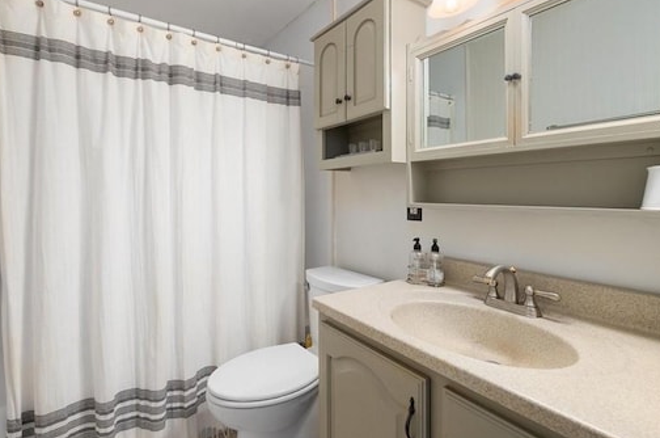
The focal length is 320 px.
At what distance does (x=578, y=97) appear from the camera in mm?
923

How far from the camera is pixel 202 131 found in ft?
4.96

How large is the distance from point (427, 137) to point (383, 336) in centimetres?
77

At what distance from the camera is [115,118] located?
128 centimetres

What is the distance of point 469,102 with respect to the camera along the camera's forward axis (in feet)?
3.75

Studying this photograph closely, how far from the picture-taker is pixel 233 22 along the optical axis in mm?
2025

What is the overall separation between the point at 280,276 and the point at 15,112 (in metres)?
1.41

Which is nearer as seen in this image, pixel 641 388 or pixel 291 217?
pixel 641 388

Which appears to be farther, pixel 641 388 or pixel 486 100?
pixel 486 100

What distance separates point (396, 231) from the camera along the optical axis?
1.54m

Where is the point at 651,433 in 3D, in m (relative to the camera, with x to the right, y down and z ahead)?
(0.47, 0.31, 0.55)

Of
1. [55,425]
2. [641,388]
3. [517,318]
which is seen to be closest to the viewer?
[641,388]

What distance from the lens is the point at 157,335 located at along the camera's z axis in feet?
4.66

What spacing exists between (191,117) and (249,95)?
35 centimetres

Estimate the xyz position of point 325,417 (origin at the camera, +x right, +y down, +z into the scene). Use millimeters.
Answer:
(-25, 651, 1108)

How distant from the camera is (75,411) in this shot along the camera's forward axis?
1.27 meters

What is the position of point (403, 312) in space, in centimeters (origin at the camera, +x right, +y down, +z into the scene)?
(24, 30, 111)

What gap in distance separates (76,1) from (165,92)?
468 millimetres

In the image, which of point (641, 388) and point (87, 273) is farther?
point (87, 273)

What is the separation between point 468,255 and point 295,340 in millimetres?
1145

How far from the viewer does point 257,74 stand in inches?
66.0

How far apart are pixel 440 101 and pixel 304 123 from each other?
0.98 m

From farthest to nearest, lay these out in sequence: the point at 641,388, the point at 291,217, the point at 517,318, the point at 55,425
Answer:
the point at 291,217 > the point at 55,425 > the point at 517,318 > the point at 641,388
